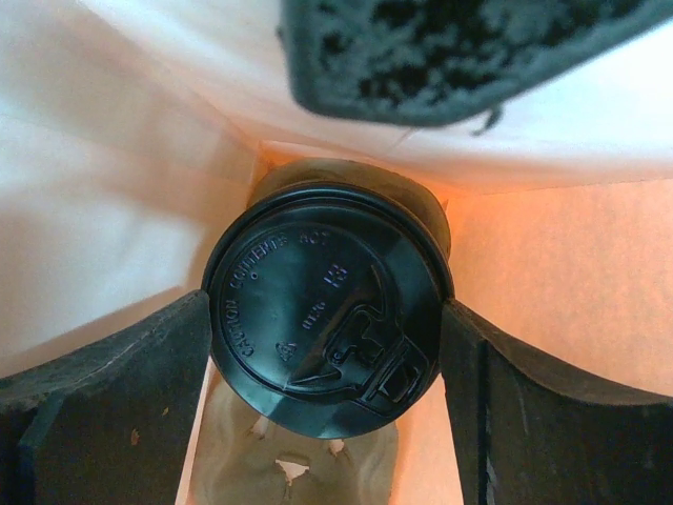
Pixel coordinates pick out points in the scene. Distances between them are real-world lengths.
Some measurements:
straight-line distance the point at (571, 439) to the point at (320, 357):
9.5cm
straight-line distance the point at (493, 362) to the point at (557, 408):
2.9cm
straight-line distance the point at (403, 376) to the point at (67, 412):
9.6cm
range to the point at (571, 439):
5.9cm
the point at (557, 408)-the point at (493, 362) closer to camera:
the point at (557, 408)
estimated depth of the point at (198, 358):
13.4cm
